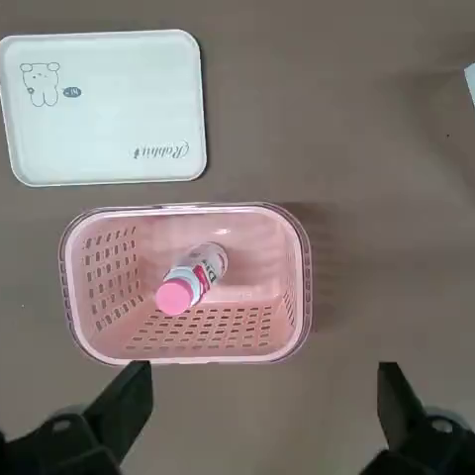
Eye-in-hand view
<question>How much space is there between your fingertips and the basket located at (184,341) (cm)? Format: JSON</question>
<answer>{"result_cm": 40.0}</answer>
